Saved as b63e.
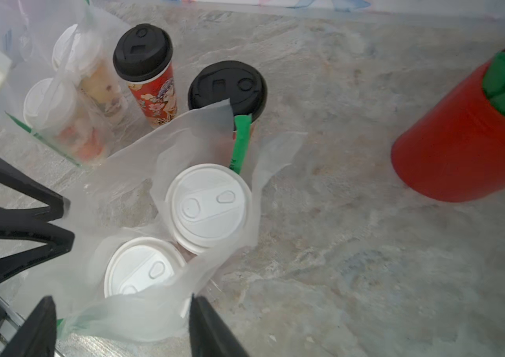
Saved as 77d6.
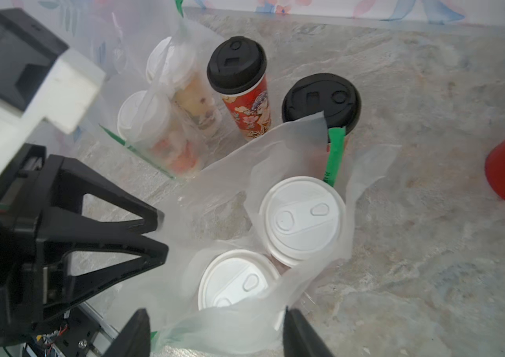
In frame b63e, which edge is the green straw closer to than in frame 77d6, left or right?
Left

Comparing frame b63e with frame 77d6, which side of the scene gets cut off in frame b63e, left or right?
Left

